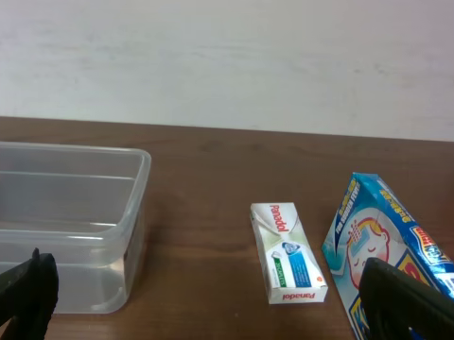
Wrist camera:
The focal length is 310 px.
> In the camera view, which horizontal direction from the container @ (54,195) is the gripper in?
Right
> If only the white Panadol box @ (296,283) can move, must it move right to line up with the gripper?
Nope
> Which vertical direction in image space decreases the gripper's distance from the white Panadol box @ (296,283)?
Down
